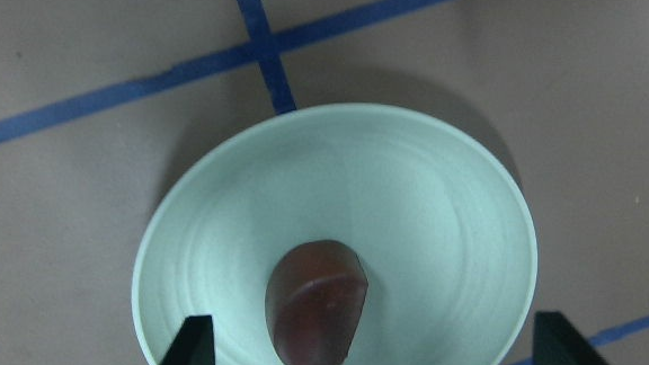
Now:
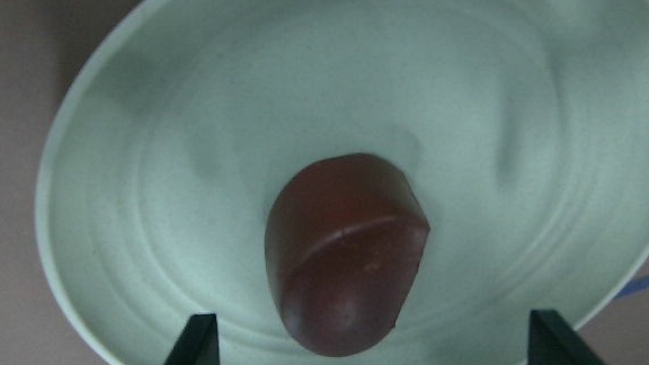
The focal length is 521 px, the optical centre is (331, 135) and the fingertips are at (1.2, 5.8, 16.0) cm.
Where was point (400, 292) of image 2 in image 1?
[350, 327]
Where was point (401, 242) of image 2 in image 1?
[349, 291]
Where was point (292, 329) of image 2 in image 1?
[280, 351]
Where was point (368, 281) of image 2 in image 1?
[329, 316]
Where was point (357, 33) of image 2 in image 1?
[329, 167]
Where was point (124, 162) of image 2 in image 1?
[184, 238]
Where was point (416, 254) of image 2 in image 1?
[359, 300]
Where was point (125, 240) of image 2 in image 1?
[176, 289]
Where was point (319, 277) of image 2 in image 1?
[298, 311]
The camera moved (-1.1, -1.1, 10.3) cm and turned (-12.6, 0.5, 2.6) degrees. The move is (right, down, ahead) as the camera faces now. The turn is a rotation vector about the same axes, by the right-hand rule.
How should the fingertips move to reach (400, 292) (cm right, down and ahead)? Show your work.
In image 1: (350, 327)
Lens distortion: small
Without the rotation = (350, 327) rotated by (12.6, -0.5, -2.6) degrees = (350, 204)
Shift in y = 204 − 292 = -88 px
Pixels from centre = 204 − 135 = 69 px
Depth = (focal length × move down − pixels from centre × move ahead) ÷ shift = (521 × (-1.1) − 69 × 10.3) ÷ (-88) = (-573.1 − 710.7) ÷ (-88) = -1283.8 ÷ (-88) = 14.6 cm
Right of the camera = (x − centre x) × depth ÷ focal length = (400 − 331) × 14.6 ÷ 521 = 1.9 cm
Down from the camera = (y − centre y) × depth ÷ focal length = (292 − 135) × 14.6 ÷ 521 = 4.4 cm
From the fingertips = (right, down, depth) − fingertips = (1.9, 4.4, 14.6) − (1.2, 5.8, 16.0) = (0.7, -1.4, -1.4) cm
Between the fingers? maybe
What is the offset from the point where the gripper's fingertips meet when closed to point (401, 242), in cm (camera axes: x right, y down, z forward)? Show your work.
In image 1: (349, 291)
Lens distortion: small
Without the rotation = (349, 291) rotated by (12.6, -0.5, -2.6) degrees = (348, 171)
Shift in y = 171 − 242 = -71 px
Pixels from centre = 171 − 135 = 36 px
Depth = (focal length × move down − pixels from centre × move ahead) ÷ shift = (521 × (-1.1) − 36 × 10.3) ÷ (-71) = (-573.1 − 370.8) ÷ (-71) = -943.9 ÷ (-71) = 13.3 cm
Right of the camera = (x − centre x) × depth ÷ focal length = (401 − 331) × 13.3 ÷ 521 = 1.8 cm
Down from the camera = (y − centre y) × depth ÷ focal length = (242 − 135) × 13.3 ÷ 521 = 2.7 cm
From the fingertips = (right, down, depth) − fingertips = (1.8, 2.7, 13.3) − (1.2, 5.8, 16.0) = (0.6, -3.1, -2.7) cm
Between the fingers? no
